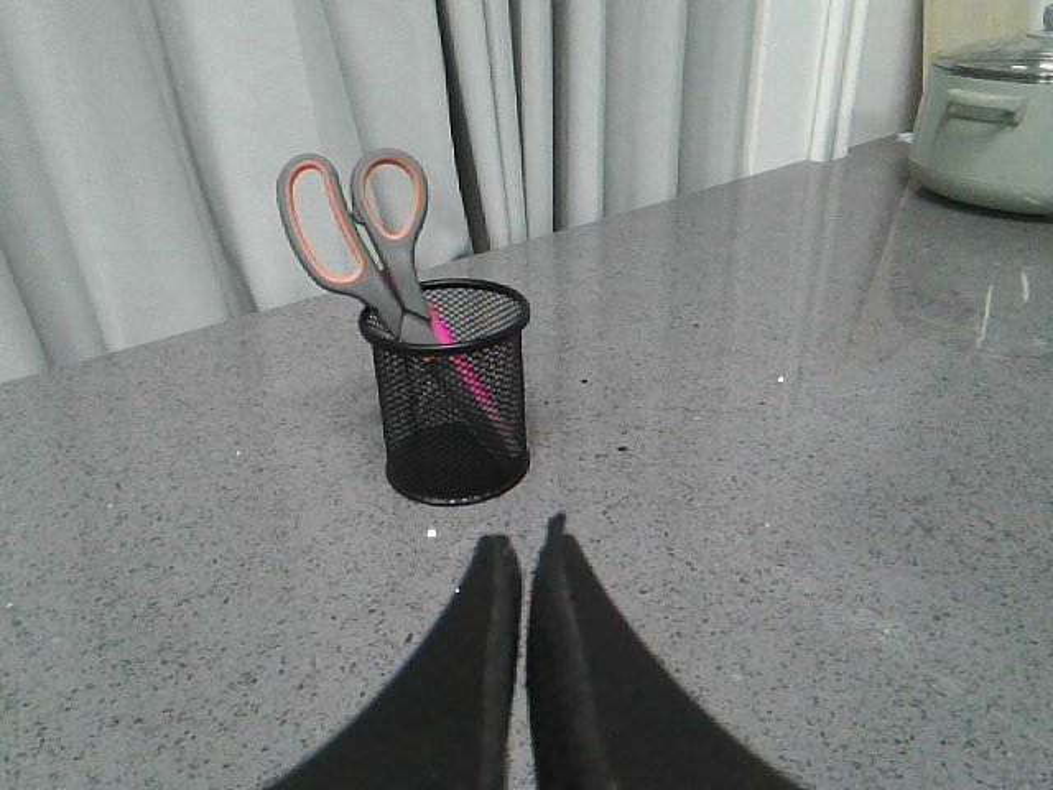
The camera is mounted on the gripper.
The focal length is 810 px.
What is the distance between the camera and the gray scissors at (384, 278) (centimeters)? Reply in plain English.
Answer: Relative to the camera, the gray scissors at (384, 278) sits at a depth of 40.8 centimeters.
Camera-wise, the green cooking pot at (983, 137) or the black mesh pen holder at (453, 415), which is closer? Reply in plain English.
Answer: In the comparison between the green cooking pot at (983, 137) and the black mesh pen holder at (453, 415), the closer to the camera is the black mesh pen holder.
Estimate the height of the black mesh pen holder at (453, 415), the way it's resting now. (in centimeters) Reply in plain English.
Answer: In this pose, the height of the black mesh pen holder at (453, 415) is 9.7 centimeters.
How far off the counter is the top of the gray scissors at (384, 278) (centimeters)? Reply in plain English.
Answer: The top of the gray scissors at (384, 278) is 14.5 centimeters above the counter.
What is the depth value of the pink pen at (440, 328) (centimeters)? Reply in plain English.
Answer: From where the picture was taken, the pink pen at (440, 328) is about 42.3 centimeters away.
